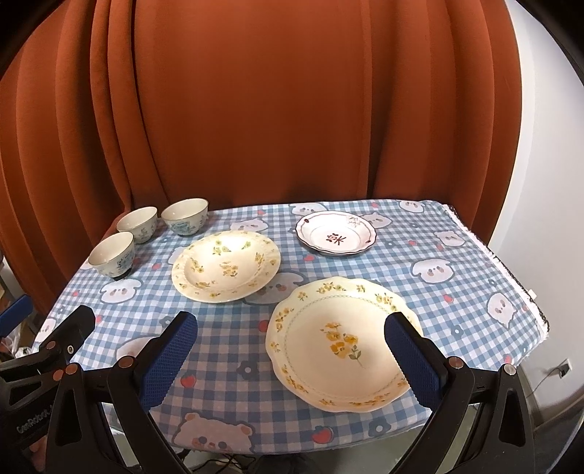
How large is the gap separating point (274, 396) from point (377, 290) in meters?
0.219

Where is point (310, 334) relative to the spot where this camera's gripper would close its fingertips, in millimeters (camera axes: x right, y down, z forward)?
(28, 83, 173)

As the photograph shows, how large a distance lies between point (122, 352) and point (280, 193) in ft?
1.831

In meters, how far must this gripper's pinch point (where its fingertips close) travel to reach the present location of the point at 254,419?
0.187

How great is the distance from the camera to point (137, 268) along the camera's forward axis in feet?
1.425

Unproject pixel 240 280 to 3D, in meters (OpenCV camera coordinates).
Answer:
(-0.089, 0.054, 0.393)

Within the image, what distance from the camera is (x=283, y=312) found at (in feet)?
1.009

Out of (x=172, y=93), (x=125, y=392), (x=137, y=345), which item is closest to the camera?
(x=125, y=392)

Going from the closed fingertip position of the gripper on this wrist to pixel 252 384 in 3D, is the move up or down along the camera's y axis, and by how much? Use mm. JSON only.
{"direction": "down", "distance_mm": 135}

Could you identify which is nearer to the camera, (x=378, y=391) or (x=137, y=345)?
(x=378, y=391)

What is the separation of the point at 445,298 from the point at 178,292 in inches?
19.85

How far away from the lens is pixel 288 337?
0.948ft

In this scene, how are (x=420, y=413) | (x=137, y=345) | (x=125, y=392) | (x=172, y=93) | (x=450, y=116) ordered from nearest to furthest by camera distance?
(x=125, y=392), (x=420, y=413), (x=137, y=345), (x=172, y=93), (x=450, y=116)

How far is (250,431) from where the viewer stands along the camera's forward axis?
196mm

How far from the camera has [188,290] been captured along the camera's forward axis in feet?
1.108

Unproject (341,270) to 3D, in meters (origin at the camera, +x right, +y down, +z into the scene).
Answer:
(0.098, 0.039, 0.425)

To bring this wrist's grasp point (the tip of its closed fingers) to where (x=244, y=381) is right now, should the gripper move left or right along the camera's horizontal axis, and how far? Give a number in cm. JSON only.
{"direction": "left", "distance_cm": 6.0}

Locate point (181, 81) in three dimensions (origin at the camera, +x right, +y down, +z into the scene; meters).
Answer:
(-0.274, -0.425, 0.397)

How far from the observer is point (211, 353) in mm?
284

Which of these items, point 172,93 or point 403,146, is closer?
point 172,93

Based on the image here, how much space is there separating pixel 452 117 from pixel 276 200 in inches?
25.93

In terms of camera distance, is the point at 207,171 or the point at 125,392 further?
the point at 207,171

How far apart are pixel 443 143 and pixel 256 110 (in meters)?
0.599

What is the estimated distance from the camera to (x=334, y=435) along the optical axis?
0.189m

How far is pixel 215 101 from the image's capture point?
452mm

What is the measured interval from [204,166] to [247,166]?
119mm

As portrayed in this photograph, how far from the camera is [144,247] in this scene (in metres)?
0.503
